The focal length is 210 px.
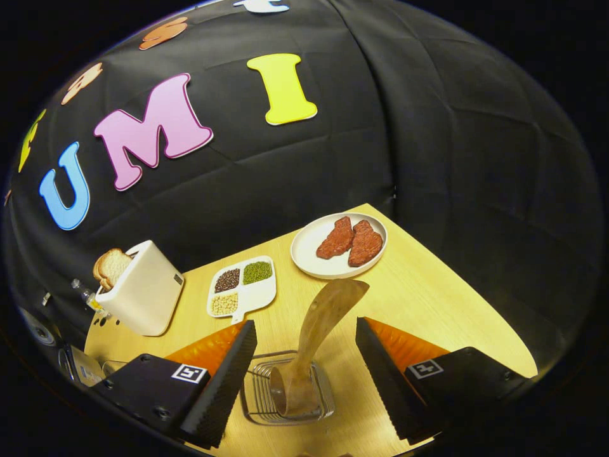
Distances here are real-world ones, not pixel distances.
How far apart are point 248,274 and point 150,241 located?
0.27 meters

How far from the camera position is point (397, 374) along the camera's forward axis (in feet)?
0.20

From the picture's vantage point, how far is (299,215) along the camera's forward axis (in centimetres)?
68.8

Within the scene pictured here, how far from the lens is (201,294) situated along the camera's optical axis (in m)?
0.41

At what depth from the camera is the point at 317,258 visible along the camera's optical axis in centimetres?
41.2

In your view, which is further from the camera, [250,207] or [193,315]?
[250,207]

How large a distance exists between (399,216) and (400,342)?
0.86m

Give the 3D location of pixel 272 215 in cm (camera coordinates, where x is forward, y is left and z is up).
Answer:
(65.1, 10.3, 4.8)

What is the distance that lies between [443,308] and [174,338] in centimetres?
50.9

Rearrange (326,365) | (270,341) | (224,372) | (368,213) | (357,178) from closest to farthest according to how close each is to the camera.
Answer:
1. (224,372)
2. (326,365)
3. (270,341)
4. (368,213)
5. (357,178)

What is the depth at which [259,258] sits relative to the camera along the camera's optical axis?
45.9 cm

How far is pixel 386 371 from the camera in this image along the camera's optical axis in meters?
0.07

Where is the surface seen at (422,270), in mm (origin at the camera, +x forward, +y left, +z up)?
(309, -209, -82)

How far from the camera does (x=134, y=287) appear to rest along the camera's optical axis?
28.8cm

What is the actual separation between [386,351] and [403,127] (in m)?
0.79

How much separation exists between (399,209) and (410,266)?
58.4cm

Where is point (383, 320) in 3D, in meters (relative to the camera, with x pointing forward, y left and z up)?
(0.256, -0.117, -0.153)

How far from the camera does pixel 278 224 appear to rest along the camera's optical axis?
67.4cm

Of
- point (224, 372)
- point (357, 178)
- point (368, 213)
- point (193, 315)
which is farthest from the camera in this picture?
point (357, 178)

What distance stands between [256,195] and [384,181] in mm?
514

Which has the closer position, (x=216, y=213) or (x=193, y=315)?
(x=193, y=315)

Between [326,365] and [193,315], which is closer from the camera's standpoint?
[326,365]

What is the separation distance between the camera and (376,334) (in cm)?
10.6
